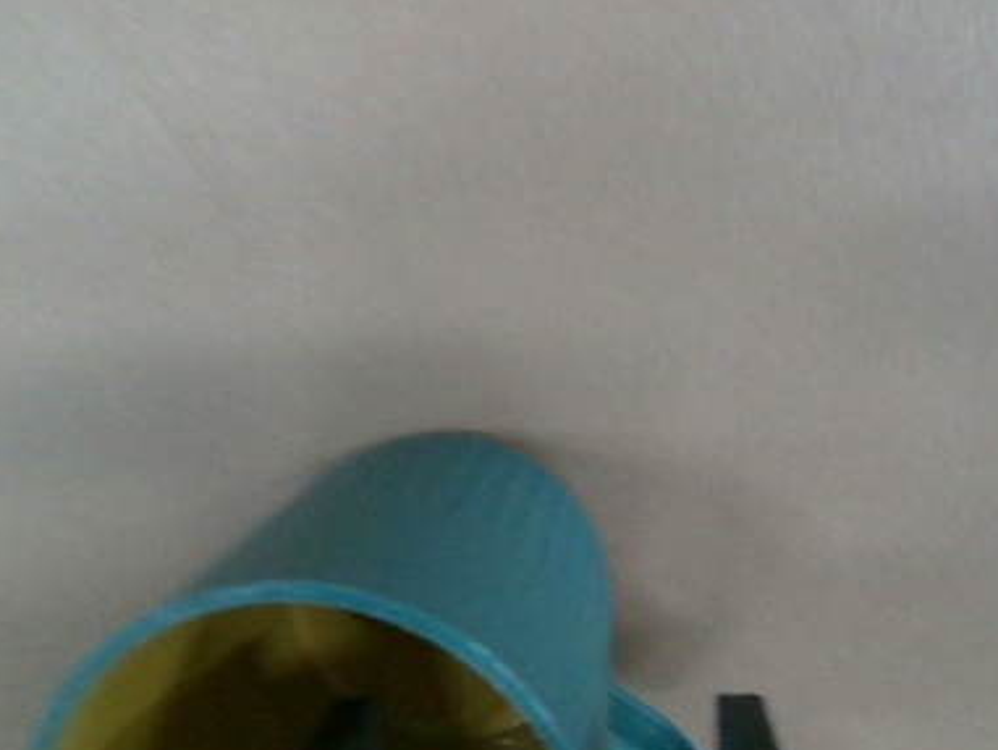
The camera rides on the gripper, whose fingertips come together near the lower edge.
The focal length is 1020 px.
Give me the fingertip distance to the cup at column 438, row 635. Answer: 4.3 centimetres
